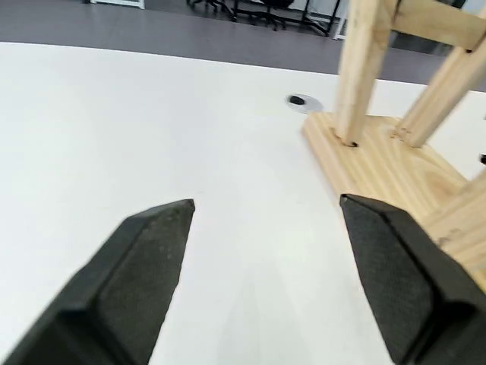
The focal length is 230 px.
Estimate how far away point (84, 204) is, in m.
0.180
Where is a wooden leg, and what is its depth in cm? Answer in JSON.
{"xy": [463, 70], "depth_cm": 23.4}
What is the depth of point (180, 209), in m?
0.087
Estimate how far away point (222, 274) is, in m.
0.163
